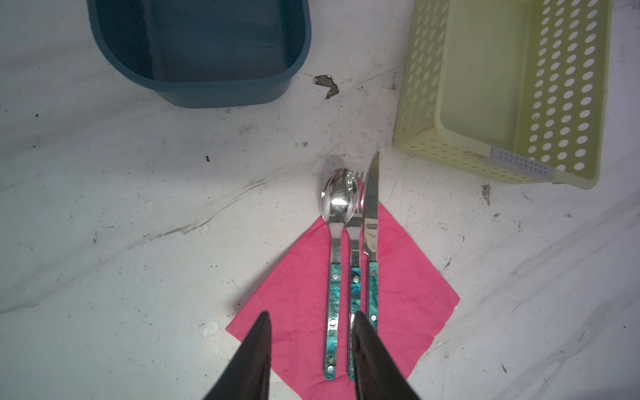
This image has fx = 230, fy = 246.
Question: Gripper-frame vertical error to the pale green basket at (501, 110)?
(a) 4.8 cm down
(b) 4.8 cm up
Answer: b

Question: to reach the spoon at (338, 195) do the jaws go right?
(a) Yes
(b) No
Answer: a

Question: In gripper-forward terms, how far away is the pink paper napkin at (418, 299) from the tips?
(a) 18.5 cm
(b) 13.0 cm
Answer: b

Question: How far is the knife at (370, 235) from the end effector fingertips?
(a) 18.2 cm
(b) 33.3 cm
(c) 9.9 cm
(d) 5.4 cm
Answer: a

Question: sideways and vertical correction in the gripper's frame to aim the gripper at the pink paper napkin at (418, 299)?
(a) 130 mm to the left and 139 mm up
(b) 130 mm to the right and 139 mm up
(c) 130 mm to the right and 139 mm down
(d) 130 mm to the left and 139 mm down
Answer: c

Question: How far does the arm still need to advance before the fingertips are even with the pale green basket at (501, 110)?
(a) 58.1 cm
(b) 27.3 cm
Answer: b

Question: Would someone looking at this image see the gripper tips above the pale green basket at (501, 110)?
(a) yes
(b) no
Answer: b

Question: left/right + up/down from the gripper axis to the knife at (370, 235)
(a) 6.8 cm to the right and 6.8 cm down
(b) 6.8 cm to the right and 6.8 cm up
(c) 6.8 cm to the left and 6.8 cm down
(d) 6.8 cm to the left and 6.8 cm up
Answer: a

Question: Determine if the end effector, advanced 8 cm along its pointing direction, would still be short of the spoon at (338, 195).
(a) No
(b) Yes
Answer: b

